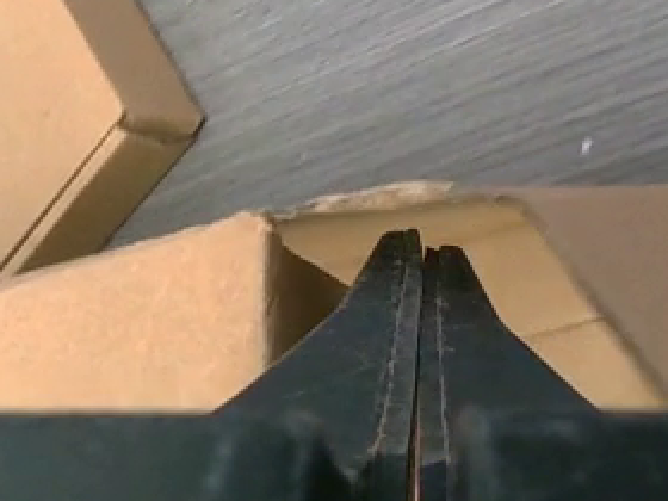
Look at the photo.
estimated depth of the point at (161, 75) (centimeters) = 31.5
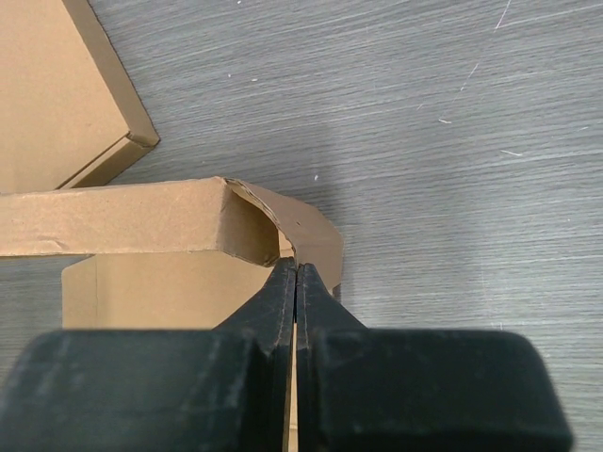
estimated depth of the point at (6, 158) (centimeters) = 30.2
